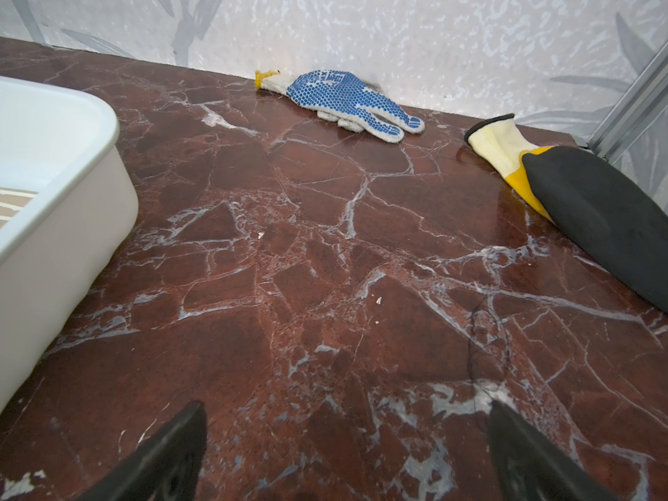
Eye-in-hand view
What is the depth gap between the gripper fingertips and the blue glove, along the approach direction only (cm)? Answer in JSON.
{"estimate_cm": 31.3}

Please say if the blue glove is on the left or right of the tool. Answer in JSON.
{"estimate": "left"}

